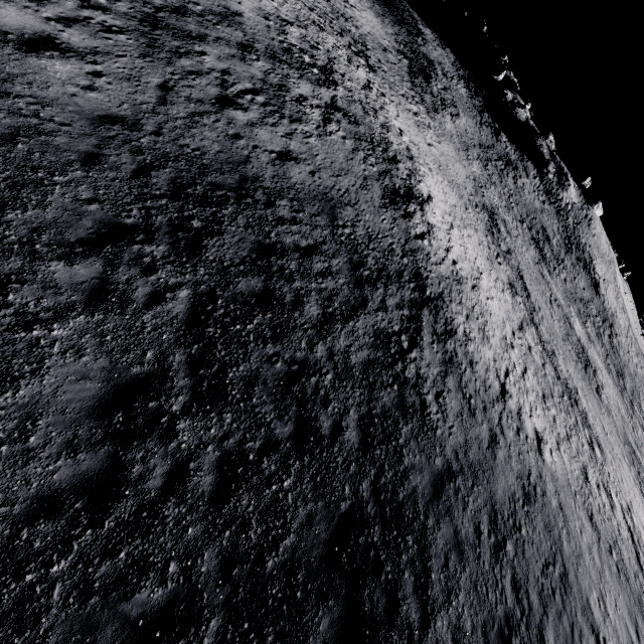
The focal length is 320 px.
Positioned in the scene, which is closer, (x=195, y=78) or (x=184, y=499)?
(x=184, y=499)

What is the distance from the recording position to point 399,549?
8.30 metres

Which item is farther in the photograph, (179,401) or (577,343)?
(577,343)

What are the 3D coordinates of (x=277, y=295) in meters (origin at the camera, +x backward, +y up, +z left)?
(-10.08, 0.83, 1.40)

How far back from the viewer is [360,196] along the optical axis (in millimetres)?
16141

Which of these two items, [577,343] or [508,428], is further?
[577,343]

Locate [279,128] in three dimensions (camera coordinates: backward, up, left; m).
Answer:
(-14.34, 8.62, 1.90)

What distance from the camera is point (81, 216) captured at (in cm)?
781

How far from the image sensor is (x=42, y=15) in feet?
31.6

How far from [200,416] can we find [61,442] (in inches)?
96.0

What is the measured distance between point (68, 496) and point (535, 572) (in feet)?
45.7

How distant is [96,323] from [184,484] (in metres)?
3.92

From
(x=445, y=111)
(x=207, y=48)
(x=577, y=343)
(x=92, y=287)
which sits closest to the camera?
(x=92, y=287)

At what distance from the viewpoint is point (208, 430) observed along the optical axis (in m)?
7.21

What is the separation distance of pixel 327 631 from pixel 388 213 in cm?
1653

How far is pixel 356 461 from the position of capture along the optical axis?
8.88 metres

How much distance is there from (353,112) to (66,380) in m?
21.9

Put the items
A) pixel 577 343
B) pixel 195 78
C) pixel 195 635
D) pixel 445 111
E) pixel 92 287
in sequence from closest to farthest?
pixel 195 635 → pixel 92 287 → pixel 195 78 → pixel 577 343 → pixel 445 111

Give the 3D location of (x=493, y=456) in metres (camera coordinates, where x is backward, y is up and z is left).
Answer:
(-12.67, -5.29, -6.75)

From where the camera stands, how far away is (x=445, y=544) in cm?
916

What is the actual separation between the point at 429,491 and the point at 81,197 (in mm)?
12513

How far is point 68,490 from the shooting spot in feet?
18.2

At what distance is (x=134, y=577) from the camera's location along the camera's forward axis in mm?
5484
